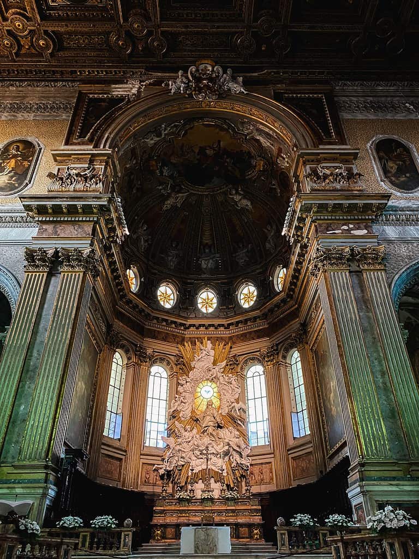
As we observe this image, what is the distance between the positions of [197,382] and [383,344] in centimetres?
913

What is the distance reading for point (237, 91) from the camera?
64.0 feet

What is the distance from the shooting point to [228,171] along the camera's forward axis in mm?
23094

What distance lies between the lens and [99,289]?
55.9ft

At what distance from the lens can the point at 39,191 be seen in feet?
54.6

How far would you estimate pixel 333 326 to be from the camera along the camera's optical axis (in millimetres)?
13688

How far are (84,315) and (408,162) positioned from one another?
13.4m

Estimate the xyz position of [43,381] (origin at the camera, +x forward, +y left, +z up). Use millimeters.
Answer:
(12344, 4442, -2744)

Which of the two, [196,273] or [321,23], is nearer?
[321,23]

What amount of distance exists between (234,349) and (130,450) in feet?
22.8

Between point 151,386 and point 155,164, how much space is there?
34.3ft

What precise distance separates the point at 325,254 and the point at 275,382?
324 inches

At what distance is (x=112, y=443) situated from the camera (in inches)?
730

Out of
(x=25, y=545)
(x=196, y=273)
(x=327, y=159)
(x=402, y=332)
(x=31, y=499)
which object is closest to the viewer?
(x=25, y=545)

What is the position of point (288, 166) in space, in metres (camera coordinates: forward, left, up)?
(19.34, -3.31, 4.74)

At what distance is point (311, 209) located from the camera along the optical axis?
1566cm

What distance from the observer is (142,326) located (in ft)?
73.0

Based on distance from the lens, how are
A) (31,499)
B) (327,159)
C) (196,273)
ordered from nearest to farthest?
(31,499), (327,159), (196,273)

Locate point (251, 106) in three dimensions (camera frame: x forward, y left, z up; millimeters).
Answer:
(19406, -1783, 7282)

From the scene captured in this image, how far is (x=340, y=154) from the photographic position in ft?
56.7

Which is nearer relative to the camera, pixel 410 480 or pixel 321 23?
pixel 410 480

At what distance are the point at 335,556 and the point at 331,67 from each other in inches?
750
